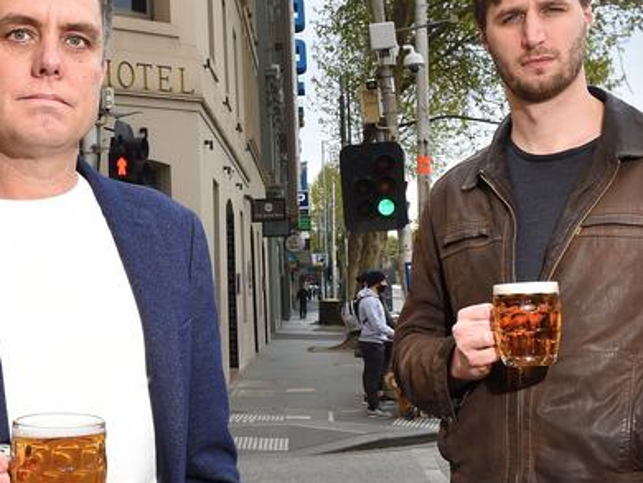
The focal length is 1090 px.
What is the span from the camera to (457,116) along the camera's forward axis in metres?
35.7

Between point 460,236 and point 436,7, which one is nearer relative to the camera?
point 460,236

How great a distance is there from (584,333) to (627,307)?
93 mm

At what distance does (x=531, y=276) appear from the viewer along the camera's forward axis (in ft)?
7.25

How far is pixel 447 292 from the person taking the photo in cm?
247

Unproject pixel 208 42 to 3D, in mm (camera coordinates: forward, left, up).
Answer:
(18138, 1876, 3303)

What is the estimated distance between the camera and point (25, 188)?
192cm

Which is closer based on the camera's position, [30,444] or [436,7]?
[30,444]

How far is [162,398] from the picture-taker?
188 cm

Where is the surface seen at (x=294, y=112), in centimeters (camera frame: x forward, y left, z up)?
(5071, 127, 594)

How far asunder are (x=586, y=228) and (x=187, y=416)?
0.85 metres

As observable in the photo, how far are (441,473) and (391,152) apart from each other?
10.8 feet

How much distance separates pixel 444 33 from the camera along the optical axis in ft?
102

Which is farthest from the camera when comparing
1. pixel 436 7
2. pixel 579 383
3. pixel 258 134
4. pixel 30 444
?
pixel 258 134

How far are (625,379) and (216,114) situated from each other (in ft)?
55.2

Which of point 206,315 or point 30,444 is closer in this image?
point 30,444

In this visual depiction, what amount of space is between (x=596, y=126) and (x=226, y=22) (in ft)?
67.1

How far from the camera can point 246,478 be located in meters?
8.98

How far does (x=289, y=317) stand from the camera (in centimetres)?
5642

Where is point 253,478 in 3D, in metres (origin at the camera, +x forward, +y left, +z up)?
(9.03, 0.57, -1.99)

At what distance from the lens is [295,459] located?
33.6 feet

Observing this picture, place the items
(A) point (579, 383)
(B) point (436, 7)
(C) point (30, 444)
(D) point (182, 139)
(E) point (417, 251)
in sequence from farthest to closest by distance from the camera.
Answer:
1. (B) point (436, 7)
2. (D) point (182, 139)
3. (E) point (417, 251)
4. (A) point (579, 383)
5. (C) point (30, 444)

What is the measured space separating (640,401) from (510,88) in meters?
0.69
